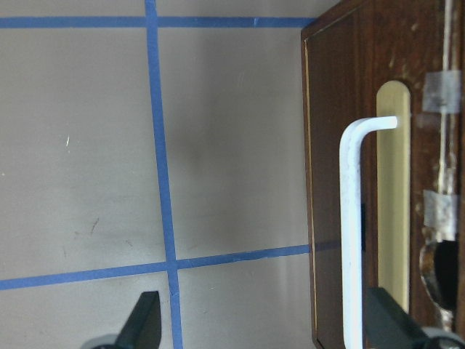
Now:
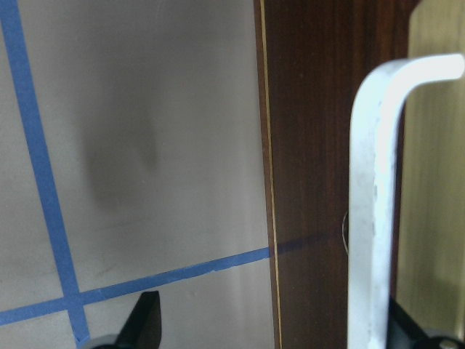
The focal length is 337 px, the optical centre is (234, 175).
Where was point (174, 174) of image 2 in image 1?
[242, 184]
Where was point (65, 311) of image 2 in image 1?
[166, 272]
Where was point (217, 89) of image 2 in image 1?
[275, 128]
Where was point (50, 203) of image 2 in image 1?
[165, 197]
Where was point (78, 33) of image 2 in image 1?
[191, 93]
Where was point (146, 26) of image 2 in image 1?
[231, 89]
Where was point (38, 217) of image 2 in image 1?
[157, 205]
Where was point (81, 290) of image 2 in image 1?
[177, 258]
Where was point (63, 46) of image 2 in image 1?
[182, 102]
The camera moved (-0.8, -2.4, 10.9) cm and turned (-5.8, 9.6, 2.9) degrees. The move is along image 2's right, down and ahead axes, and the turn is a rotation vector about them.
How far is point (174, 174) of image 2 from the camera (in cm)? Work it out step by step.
In image 1: (242, 184)
Lens distortion: small
Without the rotation = (242, 184) rotated by (5.8, -9.6, -2.9) degrees = (185, 151)
Disparity in y = 151 - 174 = -23 px
Pixels from centre = 151 - 175 = -24 px
Depth = (focal length × move down - pixels from centre × move ahead) / disparity = (337 × (-2.4) - (-24) × 10.9) / (-23) = (-808.8 - (-261.6)) / (-23) = -547.2 / (-23) = 23.8 cm
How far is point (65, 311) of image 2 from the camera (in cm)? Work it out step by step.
In image 1: (166, 272)
Lens distortion: small
Without the rotation = (166, 272) rotated by (5.8, -9.6, -2.9) degrees = (111, 244)
Disparity in y = 244 - 311 = -67 px
Pixels from centre = 244 - 175 = 69 px
Depth = (focal length × move down - pixels from centre × move ahead) / disparity = (337 × (-2.4) - 69 × 10.9) / (-67) = (-808.8 - 752.1) / (-67) = -1560.9 / (-67) = 23.3 cm
